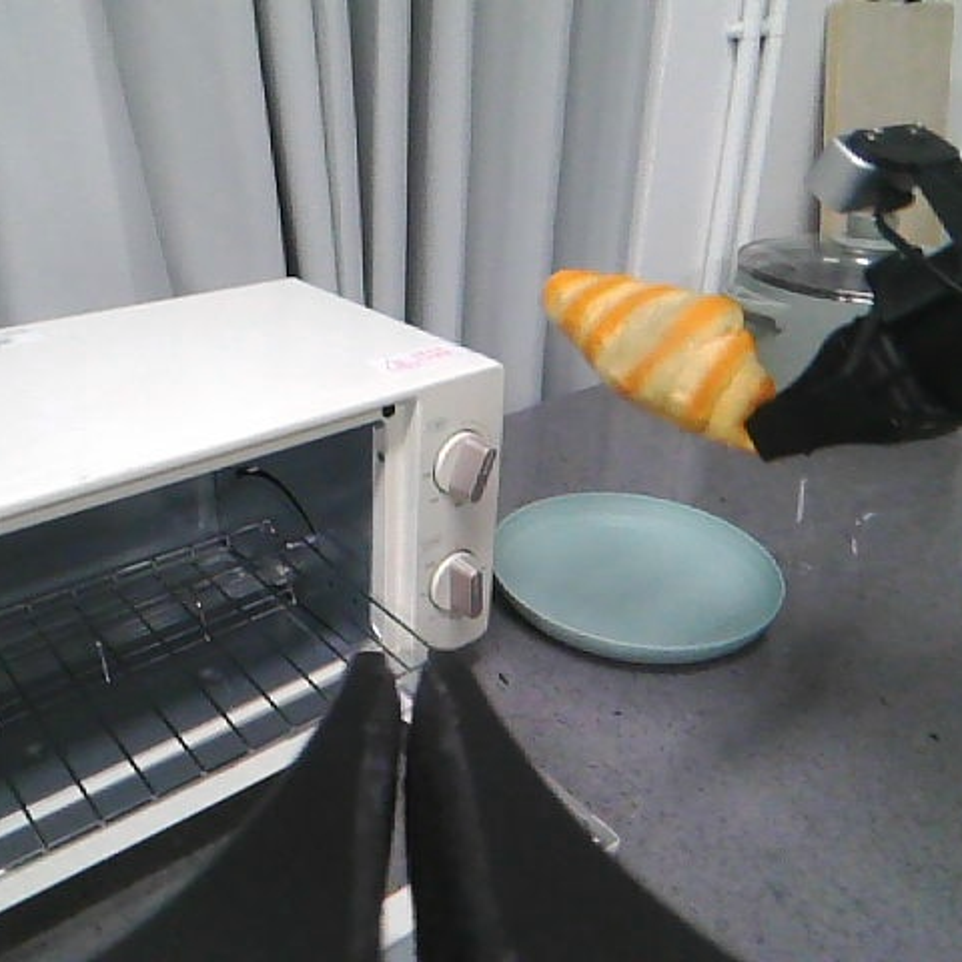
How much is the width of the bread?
I'd say 5.9 centimeters.

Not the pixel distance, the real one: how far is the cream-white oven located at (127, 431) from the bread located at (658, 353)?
Close to 24.5 centimeters.

